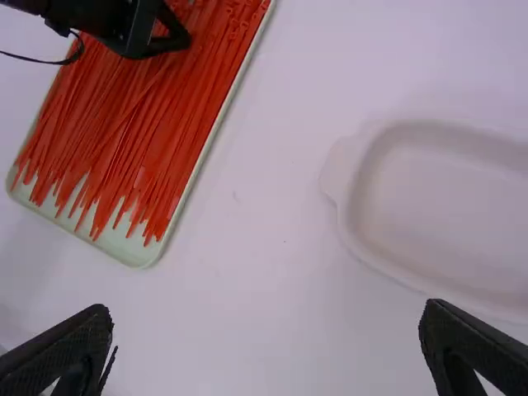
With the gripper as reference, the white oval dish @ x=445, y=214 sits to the right.
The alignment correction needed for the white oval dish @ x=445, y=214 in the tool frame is 16.4 cm right and 6.7 cm down.
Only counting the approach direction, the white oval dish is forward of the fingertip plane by 19.1 cm.
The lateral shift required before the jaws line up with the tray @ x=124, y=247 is 16.6 cm left.
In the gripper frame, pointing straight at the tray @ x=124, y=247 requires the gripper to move down.
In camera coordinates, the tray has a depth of 37.6 cm.
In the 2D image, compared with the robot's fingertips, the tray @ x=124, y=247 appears higher.
